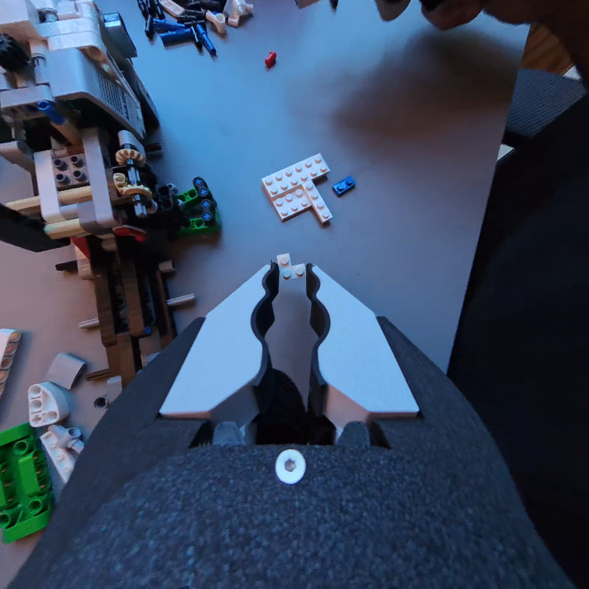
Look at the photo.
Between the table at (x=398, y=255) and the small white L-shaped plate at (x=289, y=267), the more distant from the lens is the table.
